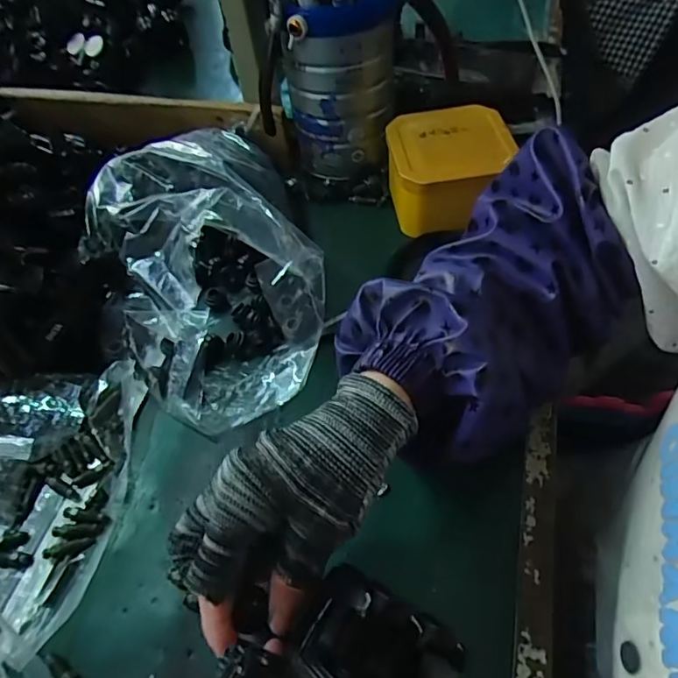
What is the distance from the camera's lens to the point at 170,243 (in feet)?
1.396

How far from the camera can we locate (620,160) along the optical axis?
262 millimetres

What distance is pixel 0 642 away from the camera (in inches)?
11.54

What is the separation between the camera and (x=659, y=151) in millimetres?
263

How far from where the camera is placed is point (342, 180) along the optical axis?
522 millimetres

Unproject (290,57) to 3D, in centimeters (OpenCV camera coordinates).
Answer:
(-4.2, -24.1, 45.9)

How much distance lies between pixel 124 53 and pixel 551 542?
74.4 cm

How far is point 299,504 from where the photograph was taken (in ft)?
0.728

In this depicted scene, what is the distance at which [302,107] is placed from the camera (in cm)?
48.8

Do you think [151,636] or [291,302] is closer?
[151,636]

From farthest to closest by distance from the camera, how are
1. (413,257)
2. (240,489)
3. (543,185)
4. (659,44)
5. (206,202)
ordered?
(659,44), (413,257), (206,202), (543,185), (240,489)

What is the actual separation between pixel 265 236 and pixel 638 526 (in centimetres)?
31.3

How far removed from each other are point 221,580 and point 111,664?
0.460 ft

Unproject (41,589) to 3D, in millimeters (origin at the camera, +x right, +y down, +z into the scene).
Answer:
(-175, 147, 315)

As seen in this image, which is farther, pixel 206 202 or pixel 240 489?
pixel 206 202

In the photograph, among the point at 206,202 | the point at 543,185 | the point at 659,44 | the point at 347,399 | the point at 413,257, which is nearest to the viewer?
the point at 347,399

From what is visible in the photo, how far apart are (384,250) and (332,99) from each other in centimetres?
13.9

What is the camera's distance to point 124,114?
1.826 ft

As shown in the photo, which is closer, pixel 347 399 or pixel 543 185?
pixel 347 399

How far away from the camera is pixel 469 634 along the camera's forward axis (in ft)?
0.948

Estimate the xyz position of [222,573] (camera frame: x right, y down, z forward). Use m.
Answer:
(-0.047, 0.094, 0.214)

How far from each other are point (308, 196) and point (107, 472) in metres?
0.306

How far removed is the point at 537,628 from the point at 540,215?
8.72 inches
